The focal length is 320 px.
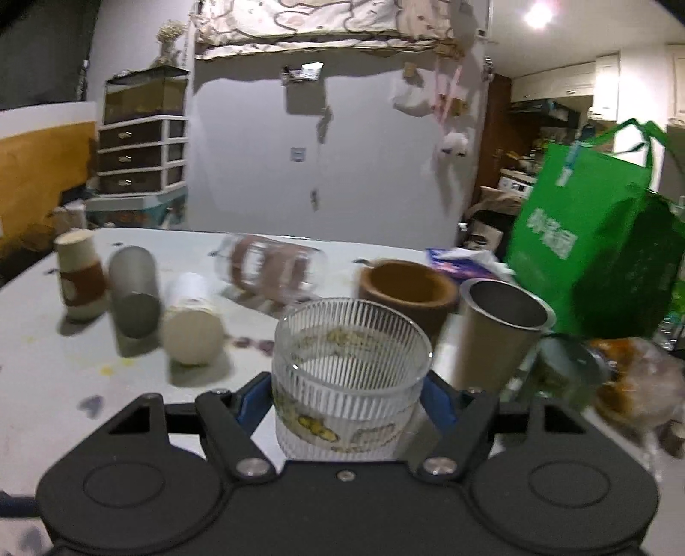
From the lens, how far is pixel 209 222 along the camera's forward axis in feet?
4.037

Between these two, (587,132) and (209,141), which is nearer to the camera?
(209,141)

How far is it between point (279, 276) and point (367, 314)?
23.7 centimetres

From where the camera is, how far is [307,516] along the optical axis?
44 millimetres

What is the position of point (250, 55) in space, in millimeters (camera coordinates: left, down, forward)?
(376, -915, 907)

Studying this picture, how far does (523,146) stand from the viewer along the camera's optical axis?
2.823m

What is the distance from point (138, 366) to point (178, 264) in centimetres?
25.8

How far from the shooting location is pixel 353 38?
0.859 metres

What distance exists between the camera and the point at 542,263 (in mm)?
404

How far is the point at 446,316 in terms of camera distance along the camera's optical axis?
0.205m

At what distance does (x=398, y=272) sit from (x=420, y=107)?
104.7 cm

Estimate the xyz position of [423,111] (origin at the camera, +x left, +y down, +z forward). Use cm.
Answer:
(-27.5, -68.7, 101.3)

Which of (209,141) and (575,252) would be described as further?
(209,141)

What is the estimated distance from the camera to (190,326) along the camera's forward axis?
0.264m

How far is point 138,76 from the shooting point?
77.6 centimetres

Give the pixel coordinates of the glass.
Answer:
[351,377]

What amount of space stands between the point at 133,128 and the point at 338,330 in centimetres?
121.5

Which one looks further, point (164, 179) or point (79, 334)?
point (164, 179)
